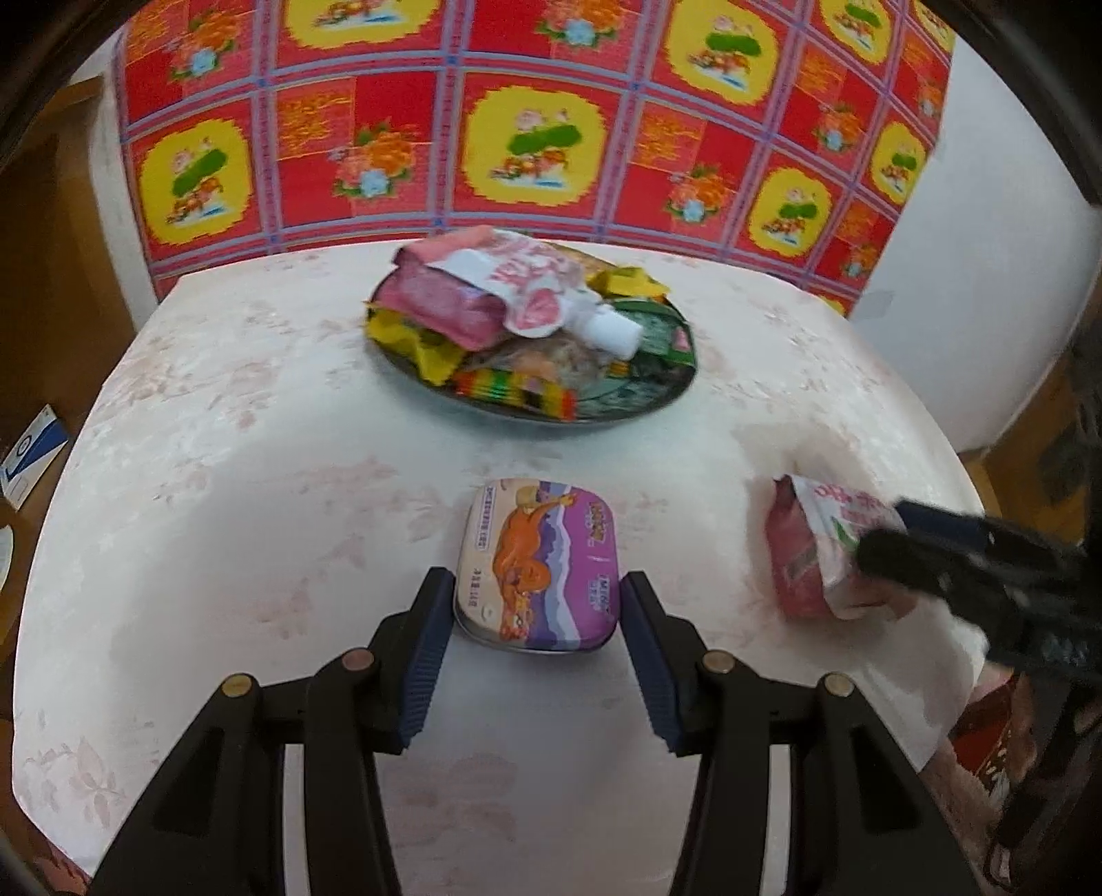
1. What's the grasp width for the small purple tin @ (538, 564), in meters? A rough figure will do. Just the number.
0.05
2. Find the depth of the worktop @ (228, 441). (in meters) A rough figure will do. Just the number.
0.15
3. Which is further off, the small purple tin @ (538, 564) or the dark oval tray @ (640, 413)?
dark oval tray
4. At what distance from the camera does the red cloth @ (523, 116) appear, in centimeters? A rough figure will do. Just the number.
25
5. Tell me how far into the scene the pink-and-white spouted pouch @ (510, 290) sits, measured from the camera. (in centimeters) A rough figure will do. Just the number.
13
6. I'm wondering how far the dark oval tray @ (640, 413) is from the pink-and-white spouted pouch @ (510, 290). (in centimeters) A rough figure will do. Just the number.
7
